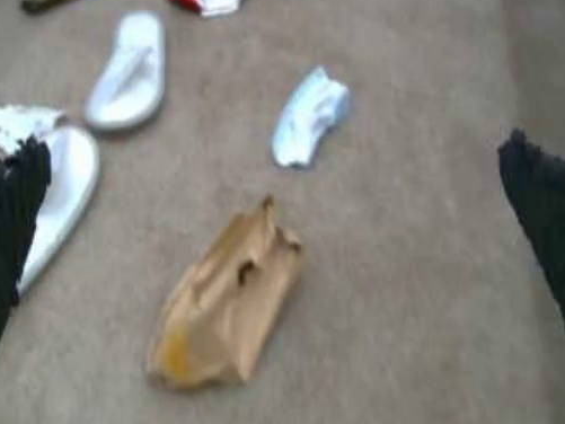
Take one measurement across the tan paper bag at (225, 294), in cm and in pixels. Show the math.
Actual size ~ 9.9 cm
Edges: (183, 274), (277, 319)
Size in the image = sqrt((277 - 183)**2 + (319 - 274)**2) = 104 px
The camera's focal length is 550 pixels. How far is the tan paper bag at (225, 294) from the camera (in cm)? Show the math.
Distance = focal length * actual size / size in the image = 550 * 9.9 / 104 = 52.4 cm
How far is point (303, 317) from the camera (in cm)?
55.8
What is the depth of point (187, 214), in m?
0.657
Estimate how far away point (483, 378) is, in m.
0.509
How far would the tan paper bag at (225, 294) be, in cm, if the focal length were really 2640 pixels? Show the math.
Distance = focal length * actual size / size in the image = 2640 * 9.9 / 104 = 251.3 cm
